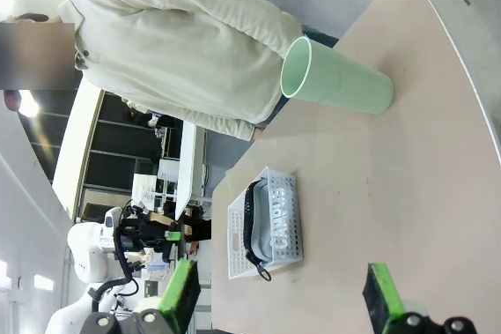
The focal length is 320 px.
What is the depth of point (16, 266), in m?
3.221
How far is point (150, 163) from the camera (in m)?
5.017
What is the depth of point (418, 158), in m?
0.371
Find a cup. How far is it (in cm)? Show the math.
Pixel: (337, 79)
Edge pixels: (333, 105), (342, 54)
Size in the image = √((342 - 333)² + (105 - 54)²) = 52 px
Actual size ≈ 6.5 cm
Distance = focal length × actual size / size in the image = 320 × 6.5 / 52 = 40.0 cm
